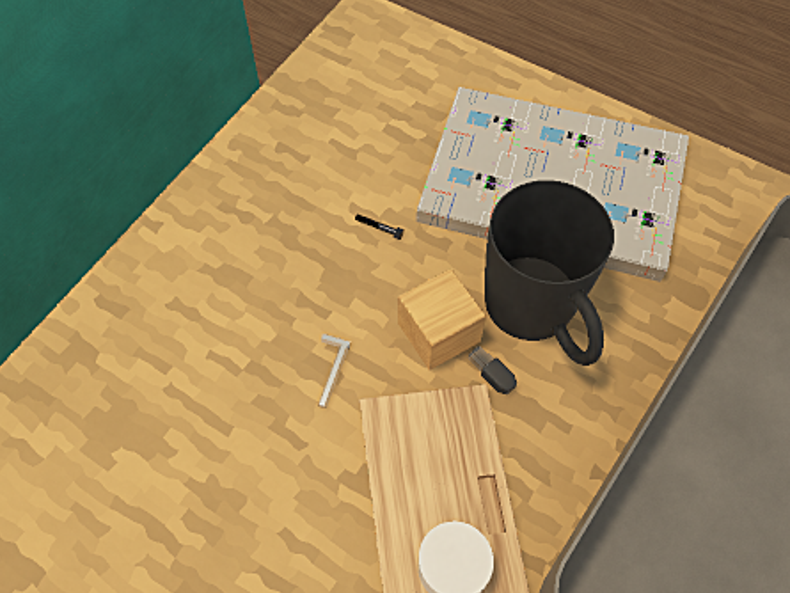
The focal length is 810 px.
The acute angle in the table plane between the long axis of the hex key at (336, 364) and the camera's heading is 17°.
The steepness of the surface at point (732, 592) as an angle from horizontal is 0°.
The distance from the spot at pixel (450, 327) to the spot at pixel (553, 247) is 4.4 inches.
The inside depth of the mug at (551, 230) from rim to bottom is 3.6 inches.
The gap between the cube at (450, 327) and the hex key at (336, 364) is 1.5 inches.
